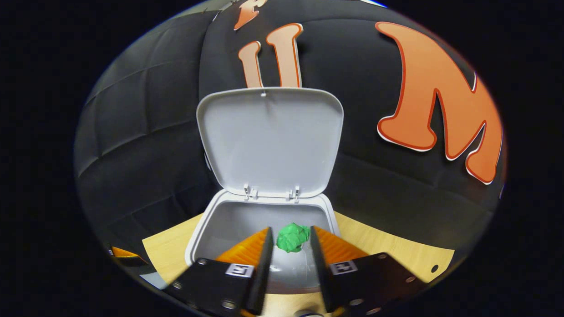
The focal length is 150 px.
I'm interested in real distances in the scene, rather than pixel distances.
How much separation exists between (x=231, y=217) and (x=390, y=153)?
15.46 inches

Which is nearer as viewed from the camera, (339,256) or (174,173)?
(339,256)

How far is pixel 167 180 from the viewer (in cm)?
50.9

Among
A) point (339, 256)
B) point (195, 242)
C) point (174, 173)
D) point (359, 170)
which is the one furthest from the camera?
point (174, 173)

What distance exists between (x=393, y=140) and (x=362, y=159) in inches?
3.93

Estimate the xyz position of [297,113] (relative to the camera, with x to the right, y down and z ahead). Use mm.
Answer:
(20, -66, 180)

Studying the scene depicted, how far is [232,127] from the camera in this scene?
0.648 feet

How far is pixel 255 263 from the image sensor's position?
7.2 centimetres

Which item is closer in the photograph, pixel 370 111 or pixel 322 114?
pixel 322 114

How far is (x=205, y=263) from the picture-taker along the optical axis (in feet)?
0.196

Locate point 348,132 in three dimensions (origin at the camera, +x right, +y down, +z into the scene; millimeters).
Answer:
(159, -72, 319)

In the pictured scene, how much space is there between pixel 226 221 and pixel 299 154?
8.42 inches

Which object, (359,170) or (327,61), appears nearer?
(327,61)

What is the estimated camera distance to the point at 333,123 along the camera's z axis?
183mm

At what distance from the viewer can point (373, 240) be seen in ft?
1.248

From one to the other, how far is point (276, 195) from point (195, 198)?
1.925ft

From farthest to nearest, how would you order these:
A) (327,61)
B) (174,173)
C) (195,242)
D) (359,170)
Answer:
1. (174,173)
2. (359,170)
3. (327,61)
4. (195,242)

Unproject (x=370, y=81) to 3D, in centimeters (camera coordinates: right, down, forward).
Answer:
(17.6, -17.9, 21.7)

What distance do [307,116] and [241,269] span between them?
0.191 meters

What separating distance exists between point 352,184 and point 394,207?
165mm

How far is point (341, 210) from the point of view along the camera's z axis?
49.6 cm

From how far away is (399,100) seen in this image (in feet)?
0.650

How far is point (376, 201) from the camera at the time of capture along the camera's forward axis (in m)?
0.358
